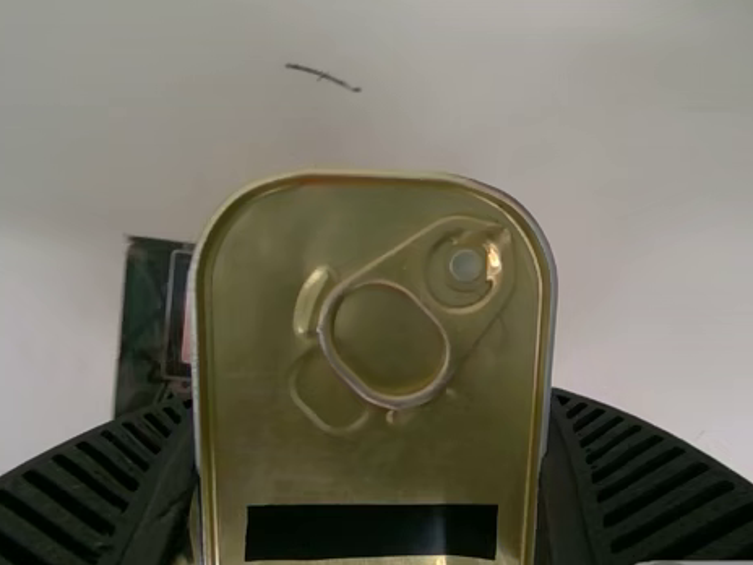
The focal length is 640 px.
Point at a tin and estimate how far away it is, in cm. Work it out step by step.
Position in the image: (375, 307)
Edge pixels: (198, 460), (539, 460)
Apparent size = 539 - 198 = 341 px
Real size ≈ 5.5 cm
Distance from the camera = focal length × real size / apparent size = 640 × 5.5 / 341 = 10.3 cm
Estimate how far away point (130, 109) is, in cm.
17.9
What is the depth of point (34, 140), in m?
0.175
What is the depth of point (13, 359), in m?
0.183
